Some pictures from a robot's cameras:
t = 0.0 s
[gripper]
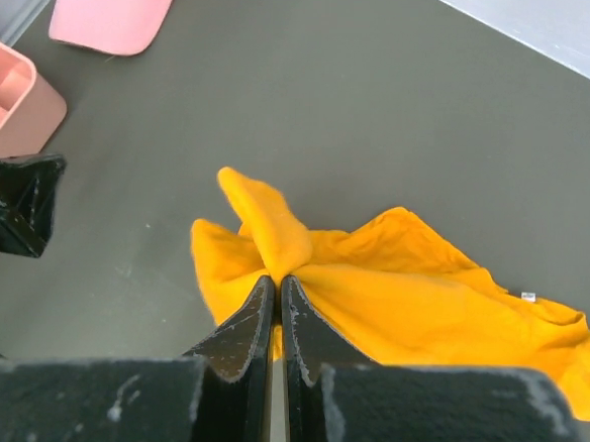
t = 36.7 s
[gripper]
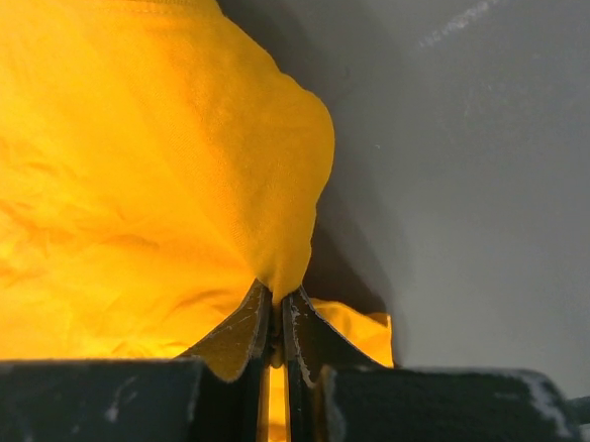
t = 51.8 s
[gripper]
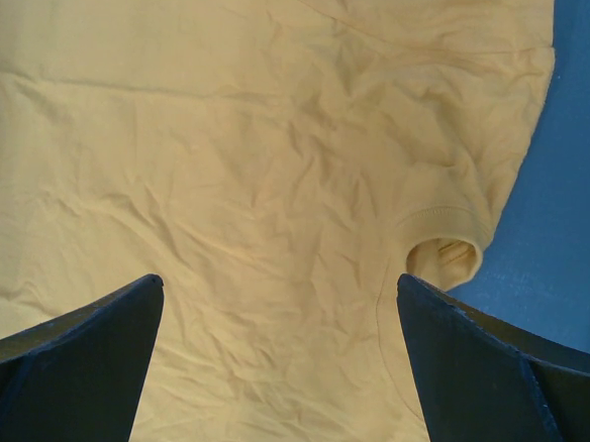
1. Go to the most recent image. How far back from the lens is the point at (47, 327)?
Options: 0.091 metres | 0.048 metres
0.091 metres
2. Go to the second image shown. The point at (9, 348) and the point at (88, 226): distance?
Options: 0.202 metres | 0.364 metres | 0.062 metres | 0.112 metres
0.112 metres
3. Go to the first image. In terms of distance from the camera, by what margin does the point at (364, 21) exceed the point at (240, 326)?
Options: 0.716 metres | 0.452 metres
0.452 metres
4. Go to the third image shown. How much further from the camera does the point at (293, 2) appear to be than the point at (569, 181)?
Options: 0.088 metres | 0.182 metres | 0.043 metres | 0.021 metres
0.043 metres
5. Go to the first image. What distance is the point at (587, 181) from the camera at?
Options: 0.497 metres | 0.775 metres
0.497 metres
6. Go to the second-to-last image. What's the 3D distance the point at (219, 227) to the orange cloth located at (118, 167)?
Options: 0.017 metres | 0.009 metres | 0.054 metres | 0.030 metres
0.054 metres
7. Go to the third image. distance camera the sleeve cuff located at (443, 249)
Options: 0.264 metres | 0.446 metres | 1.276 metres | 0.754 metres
0.264 metres
